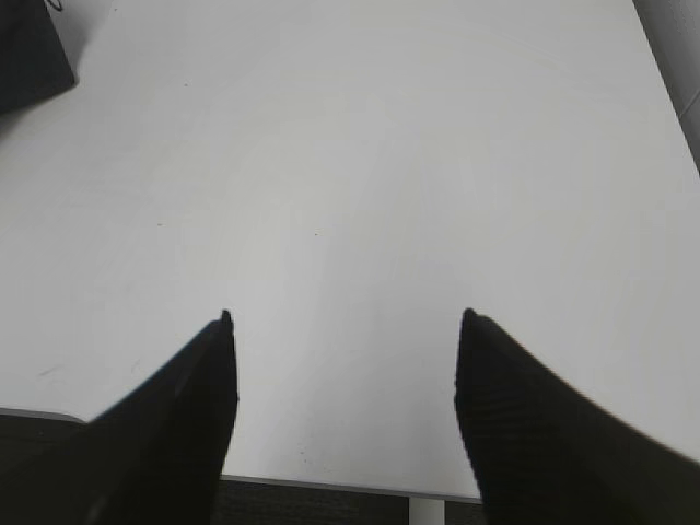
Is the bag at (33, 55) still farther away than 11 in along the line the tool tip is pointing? Yep
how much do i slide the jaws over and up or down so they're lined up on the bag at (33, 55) 9.6 in to the left and 1.2 in up
